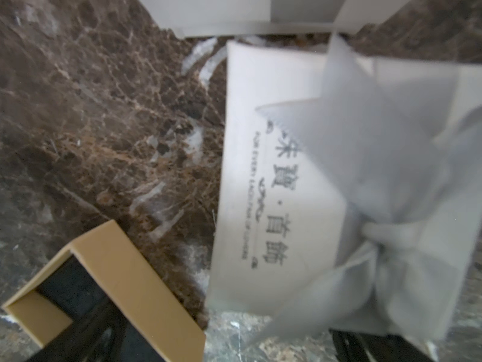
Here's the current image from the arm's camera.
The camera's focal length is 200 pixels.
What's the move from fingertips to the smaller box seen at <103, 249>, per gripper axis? left 54 mm, then up 23 mm, then forward 3 mm
